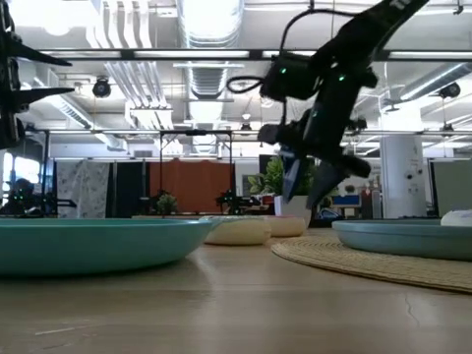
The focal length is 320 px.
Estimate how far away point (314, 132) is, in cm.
46.8
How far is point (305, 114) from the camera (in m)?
0.50
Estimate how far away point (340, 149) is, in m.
0.47
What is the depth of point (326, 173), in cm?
49.7
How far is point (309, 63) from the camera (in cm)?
49.6
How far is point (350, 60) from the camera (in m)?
0.46
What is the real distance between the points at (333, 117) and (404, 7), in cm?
17.9
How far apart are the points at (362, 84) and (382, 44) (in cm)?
6.7
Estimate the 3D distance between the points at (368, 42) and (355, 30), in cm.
2.5
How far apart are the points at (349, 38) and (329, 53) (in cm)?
3.0
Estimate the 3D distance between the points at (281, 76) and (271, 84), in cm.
1.9
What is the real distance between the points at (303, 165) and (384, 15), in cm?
24.2
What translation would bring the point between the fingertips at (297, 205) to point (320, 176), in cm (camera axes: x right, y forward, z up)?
3.9, 1.0, 4.4
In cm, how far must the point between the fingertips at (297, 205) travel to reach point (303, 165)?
7.4
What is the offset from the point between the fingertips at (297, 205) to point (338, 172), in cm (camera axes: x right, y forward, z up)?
5.6, -1.9, 5.0
